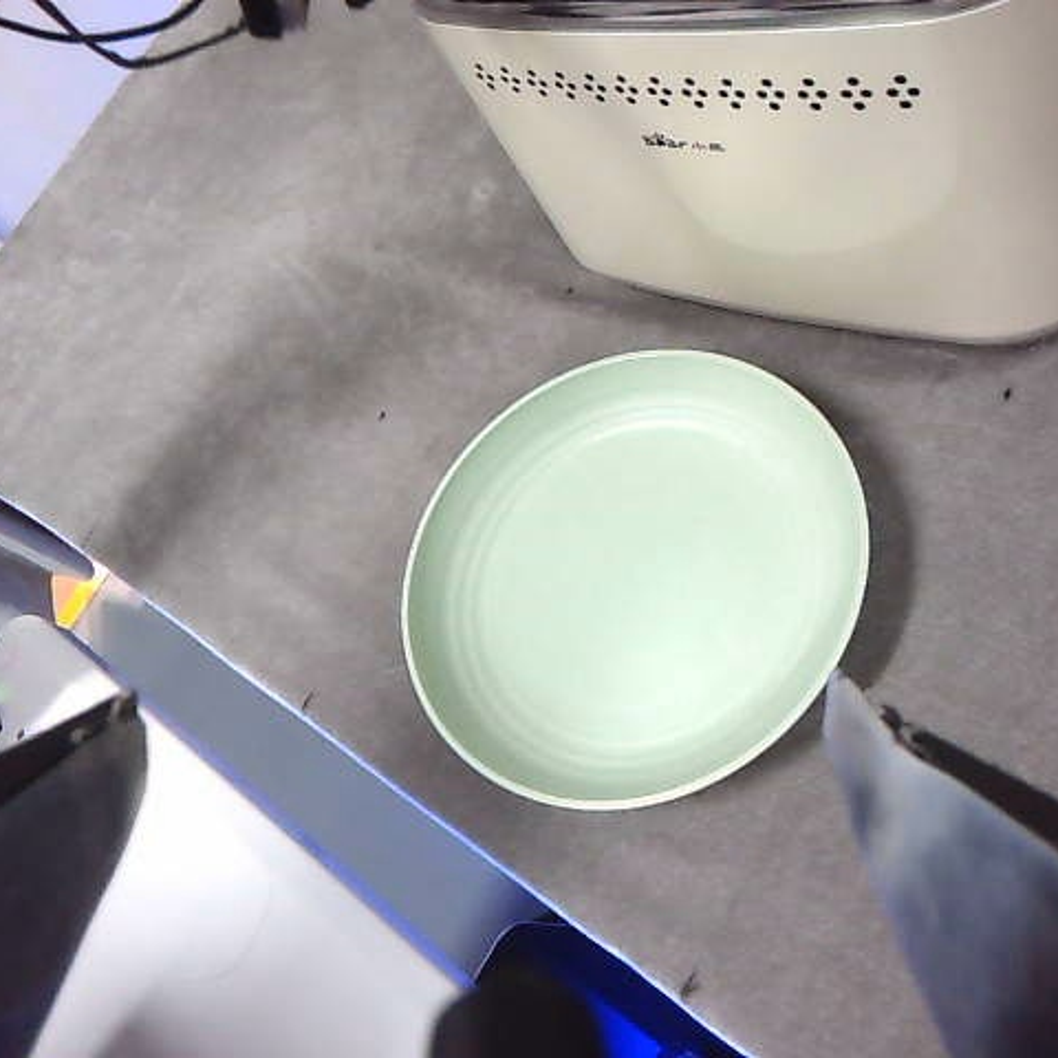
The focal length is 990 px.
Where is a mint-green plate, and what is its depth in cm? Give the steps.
Pixel: (640, 560)
Endpoints: (461, 754), (810, 405)
Size in the image = sqrt((810 - 461)^2 + (754 - 405)^2) = 494 px
Real size ≈ 19.5 cm
Depth = focal length * real size / size in the image = 990 * 19.5 / 494 = 39.1 cm
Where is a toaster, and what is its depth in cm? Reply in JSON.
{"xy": [900, 166], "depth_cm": 30.6}
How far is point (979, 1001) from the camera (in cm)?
10.2
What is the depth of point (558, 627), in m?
0.421
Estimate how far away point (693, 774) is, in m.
0.356
